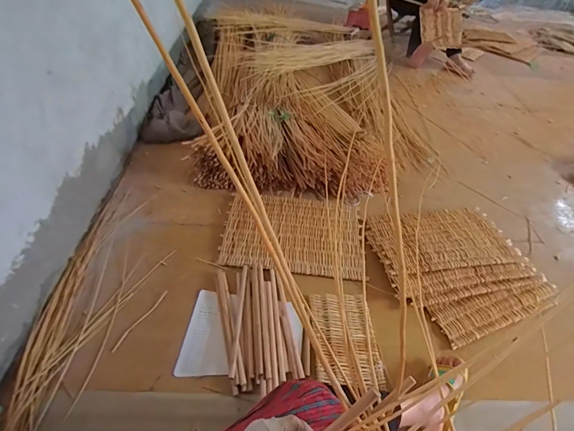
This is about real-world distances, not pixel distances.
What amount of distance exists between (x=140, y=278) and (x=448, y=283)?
40.12 inches

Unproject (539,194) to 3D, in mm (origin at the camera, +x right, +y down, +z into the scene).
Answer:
(1163, -95, 1536)

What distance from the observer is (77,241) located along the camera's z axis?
1098 millimetres

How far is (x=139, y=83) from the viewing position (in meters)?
1.520

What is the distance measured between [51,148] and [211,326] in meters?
0.697

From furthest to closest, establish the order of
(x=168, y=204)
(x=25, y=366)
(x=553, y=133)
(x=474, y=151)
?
(x=553, y=133), (x=474, y=151), (x=168, y=204), (x=25, y=366)

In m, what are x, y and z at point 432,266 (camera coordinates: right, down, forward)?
(0.497, 0.176, 1.145)

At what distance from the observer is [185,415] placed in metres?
0.830

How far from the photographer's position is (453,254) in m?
1.185

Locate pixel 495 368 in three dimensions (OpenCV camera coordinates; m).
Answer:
(0.672, 0.491, 1.075)

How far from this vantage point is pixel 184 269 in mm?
1130

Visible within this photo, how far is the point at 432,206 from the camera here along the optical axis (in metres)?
1.422

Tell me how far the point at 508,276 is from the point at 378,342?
527 mm

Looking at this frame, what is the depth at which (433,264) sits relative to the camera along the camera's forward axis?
1152 millimetres

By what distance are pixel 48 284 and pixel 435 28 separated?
8.658 ft

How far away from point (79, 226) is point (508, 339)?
1446 mm

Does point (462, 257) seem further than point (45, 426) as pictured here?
Yes

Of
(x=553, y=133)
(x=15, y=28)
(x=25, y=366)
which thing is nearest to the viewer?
(x=15, y=28)

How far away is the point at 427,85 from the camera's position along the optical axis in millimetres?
2263

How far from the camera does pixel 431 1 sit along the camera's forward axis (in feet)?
7.342

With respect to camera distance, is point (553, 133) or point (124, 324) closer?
point (124, 324)

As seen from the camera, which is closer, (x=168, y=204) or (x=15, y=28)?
(x=15, y=28)

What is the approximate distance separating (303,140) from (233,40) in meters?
1.159
